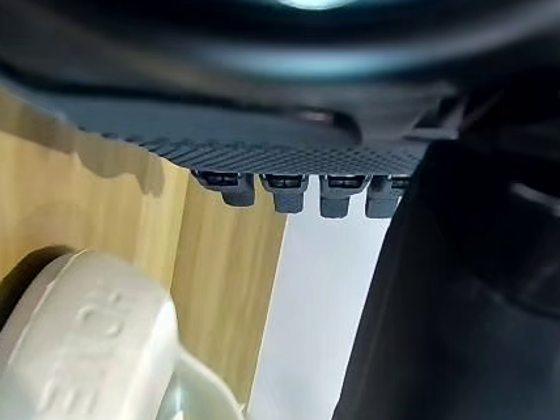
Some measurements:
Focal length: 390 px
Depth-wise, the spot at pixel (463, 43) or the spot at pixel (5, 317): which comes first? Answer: the spot at pixel (463, 43)
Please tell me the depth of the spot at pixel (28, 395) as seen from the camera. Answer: approximately 63 mm
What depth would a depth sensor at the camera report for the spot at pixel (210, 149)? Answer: approximately 76 mm
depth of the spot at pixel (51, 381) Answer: approximately 67 mm
